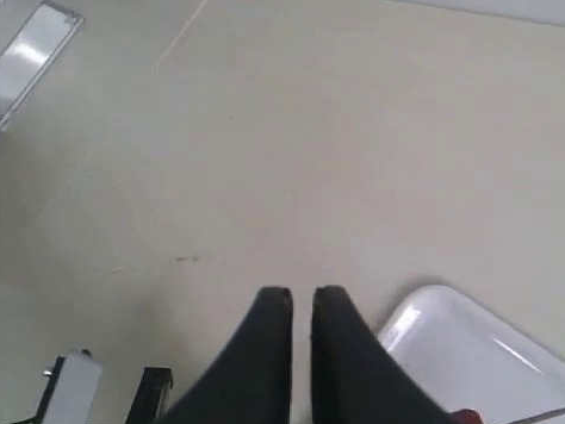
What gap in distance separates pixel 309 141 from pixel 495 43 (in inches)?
7.68

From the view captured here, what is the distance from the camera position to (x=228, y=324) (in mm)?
537

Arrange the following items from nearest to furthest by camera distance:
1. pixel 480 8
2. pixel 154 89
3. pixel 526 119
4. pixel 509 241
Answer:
pixel 509 241, pixel 526 119, pixel 480 8, pixel 154 89

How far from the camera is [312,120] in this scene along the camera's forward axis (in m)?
0.59

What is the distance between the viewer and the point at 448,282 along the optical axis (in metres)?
0.42

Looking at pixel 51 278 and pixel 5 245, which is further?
pixel 5 245

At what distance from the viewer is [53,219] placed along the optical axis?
0.86 m

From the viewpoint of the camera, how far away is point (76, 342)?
675mm

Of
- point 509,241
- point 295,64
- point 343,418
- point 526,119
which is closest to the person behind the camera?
point 343,418

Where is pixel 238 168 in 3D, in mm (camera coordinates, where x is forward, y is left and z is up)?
(635, 47, 47)

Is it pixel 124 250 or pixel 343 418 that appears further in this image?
pixel 124 250

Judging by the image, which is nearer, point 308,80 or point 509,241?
point 509,241

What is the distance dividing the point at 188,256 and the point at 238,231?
0.07 m

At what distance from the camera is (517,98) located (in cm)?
45.0

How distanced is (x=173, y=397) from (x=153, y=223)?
222 mm

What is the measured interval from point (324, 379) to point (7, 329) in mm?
789

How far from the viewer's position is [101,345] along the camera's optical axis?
0.64 meters

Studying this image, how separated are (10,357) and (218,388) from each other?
0.76 m

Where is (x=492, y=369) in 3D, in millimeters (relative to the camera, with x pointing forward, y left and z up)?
(373, -131, -98)

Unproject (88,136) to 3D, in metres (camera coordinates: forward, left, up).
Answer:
(0.925, 0.302, 0.119)

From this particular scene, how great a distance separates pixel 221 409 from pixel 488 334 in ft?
1.12

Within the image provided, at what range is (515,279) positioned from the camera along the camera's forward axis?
1.276ft

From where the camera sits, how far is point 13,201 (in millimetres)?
983
